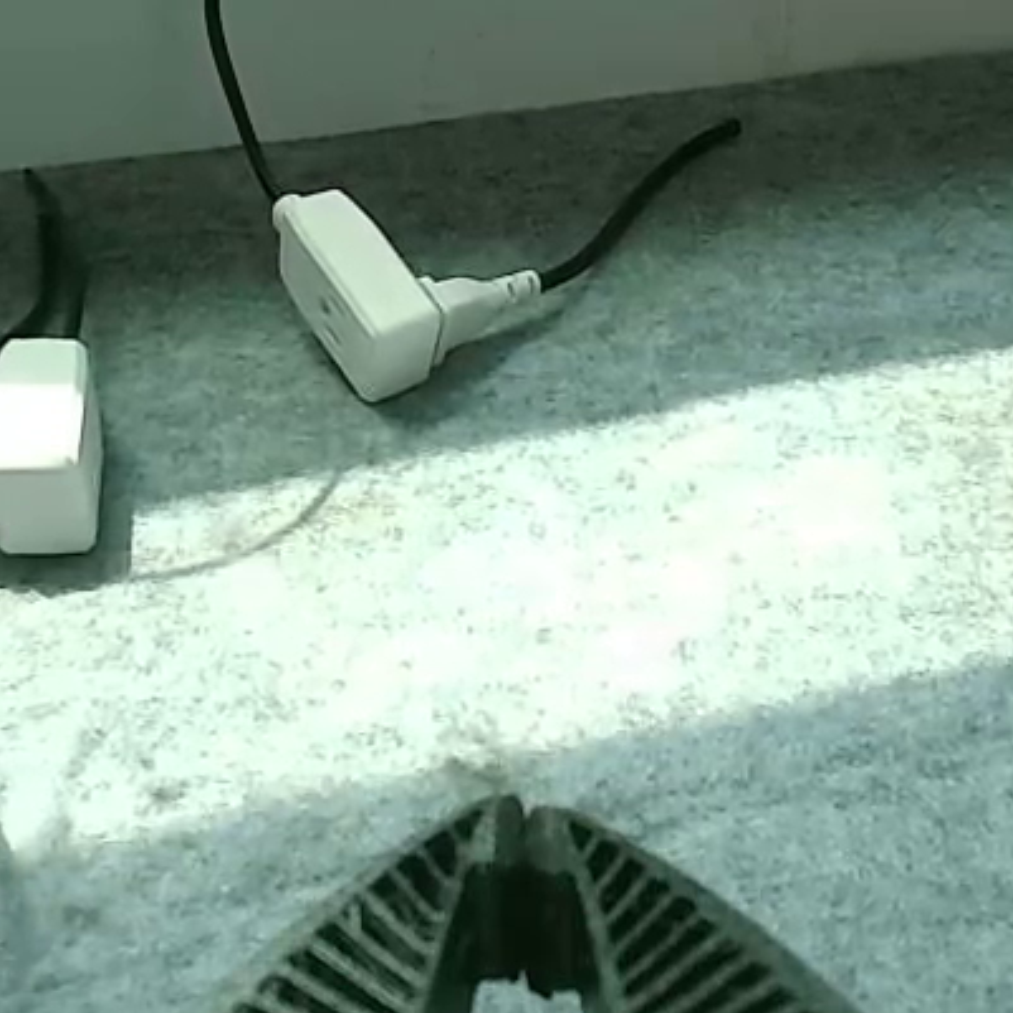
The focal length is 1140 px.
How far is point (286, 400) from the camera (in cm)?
30.4
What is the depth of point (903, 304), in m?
0.33
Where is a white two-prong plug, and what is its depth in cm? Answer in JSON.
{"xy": [385, 322], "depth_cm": 28.2}
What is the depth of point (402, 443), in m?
0.29
